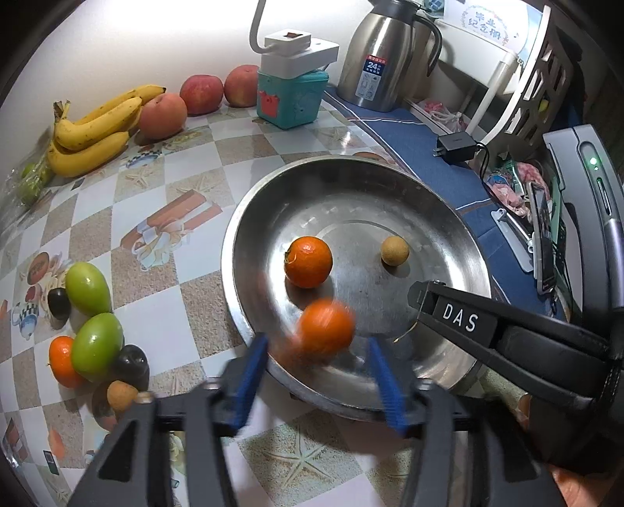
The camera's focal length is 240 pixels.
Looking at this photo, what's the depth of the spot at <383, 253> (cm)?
Depth: 20.4 centimetres.
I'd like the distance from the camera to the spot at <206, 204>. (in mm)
The spot at <206, 204> sits about 206 millimetres away.
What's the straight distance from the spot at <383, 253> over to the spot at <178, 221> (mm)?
The distance is about 190 millimetres.
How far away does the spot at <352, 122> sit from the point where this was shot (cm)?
About 33.9 centimetres.
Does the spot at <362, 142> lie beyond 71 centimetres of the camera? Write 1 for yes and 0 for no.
0
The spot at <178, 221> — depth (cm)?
I'd estimate 19.2 centimetres.
